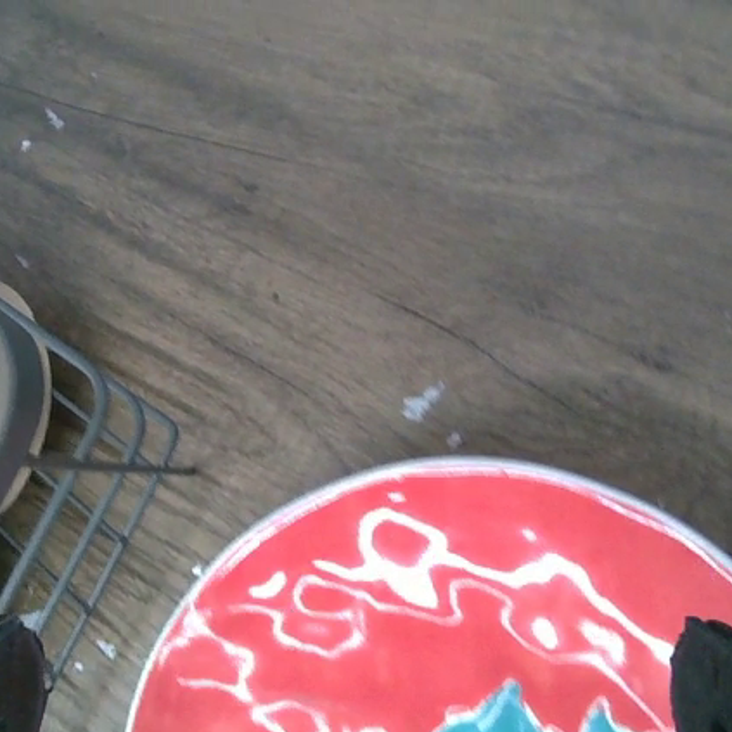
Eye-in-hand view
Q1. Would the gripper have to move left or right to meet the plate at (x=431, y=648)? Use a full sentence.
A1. Measured against the claw, the plate lies right.

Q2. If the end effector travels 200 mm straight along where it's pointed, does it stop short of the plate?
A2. No.

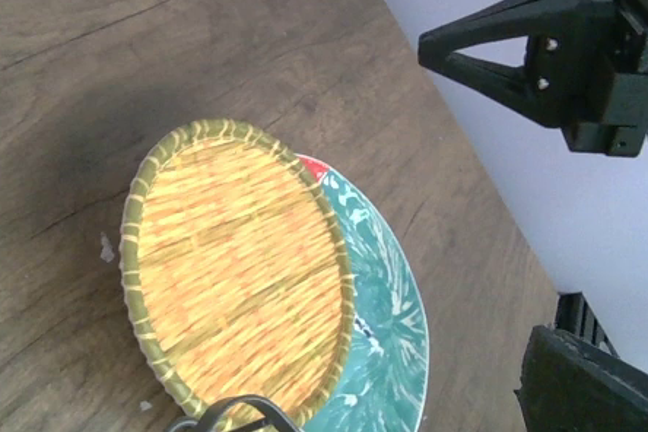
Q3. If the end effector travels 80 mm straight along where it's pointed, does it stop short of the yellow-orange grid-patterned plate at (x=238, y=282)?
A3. Yes.

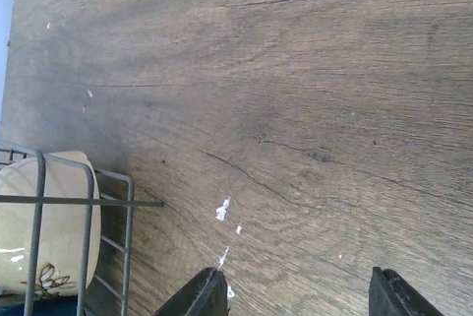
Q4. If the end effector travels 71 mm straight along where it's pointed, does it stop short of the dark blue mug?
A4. Yes.

